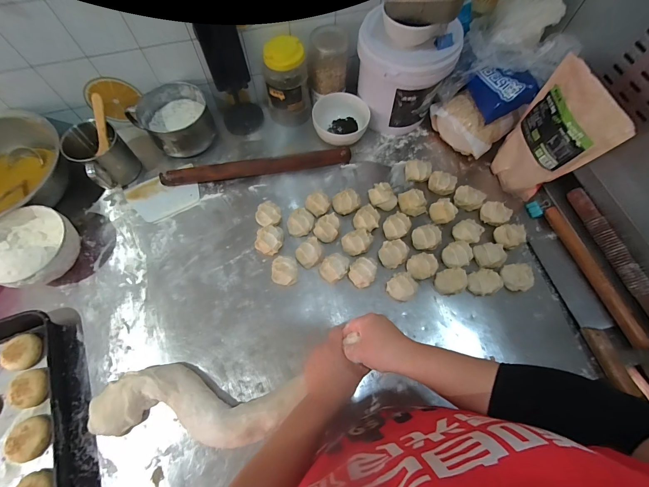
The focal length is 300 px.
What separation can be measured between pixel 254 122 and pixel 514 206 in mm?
658

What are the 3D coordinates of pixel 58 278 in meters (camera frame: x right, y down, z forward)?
(-0.513, 0.068, 0.589)

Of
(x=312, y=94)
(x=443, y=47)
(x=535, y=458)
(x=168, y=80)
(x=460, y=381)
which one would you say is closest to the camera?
(x=535, y=458)

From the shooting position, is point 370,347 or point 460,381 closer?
point 460,381

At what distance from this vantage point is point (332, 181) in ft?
2.291

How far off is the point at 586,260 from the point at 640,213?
0.399 feet

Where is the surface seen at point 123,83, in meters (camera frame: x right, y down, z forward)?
(-0.446, -0.355, 0.674)

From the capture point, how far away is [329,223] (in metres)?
0.626

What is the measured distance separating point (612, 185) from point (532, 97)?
23.9 centimetres

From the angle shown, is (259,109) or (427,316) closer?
(427,316)

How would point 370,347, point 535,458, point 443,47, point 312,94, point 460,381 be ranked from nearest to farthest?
point 535,458 → point 460,381 → point 370,347 → point 443,47 → point 312,94

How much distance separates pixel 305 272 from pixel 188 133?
40.0cm

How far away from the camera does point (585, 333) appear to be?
57.8 cm

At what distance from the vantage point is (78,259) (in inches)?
24.00

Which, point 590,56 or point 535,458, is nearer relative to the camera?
point 535,458

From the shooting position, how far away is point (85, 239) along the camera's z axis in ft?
2.088

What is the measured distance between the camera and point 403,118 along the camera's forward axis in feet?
2.344

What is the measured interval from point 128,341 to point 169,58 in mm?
586

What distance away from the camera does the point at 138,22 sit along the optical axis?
0.583 metres

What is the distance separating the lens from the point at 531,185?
65.9 centimetres

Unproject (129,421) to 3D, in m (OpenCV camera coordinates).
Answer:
(-0.306, 0.280, 0.478)

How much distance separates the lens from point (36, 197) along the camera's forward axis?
1.912ft

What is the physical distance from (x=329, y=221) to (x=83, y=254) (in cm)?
50.8
